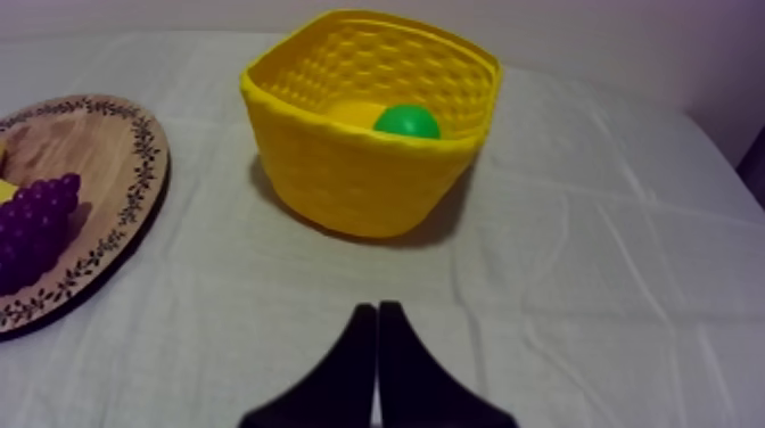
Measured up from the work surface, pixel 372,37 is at 8 cm.
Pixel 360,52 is 6 cm above the work surface.
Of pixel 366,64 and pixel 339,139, pixel 339,139 is higher.
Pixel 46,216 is 4 cm above the work surface.
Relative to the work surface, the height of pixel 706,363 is 0 cm.
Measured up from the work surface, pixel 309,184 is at 5 cm.
